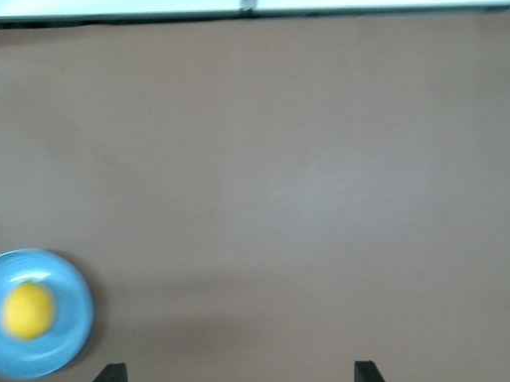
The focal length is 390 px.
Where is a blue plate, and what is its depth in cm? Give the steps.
Position in the image: (69, 286)
Opposite edges: (24, 249), (24, 379)
Size in pixels = 379 - 249 = 130 px
Physical size ≈ 20.2 cm
Depth = focal length · physical size / size in pixels = 390 · 20.2 / 130 = 60.6 cm
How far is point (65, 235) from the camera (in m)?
0.62
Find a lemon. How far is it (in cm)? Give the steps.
Position in the image: (28, 311)
Opposite edges: (18, 339), (37, 282)
Size in pixels = √((37 - 18)² + (339 - 282)²) = 60 px
Physical size ≈ 8.3 cm
Depth = focal length · physical size / size in pixels = 390 · 8.3 / 60 = 54.0 cm
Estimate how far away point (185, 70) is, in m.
0.62
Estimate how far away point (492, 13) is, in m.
0.61
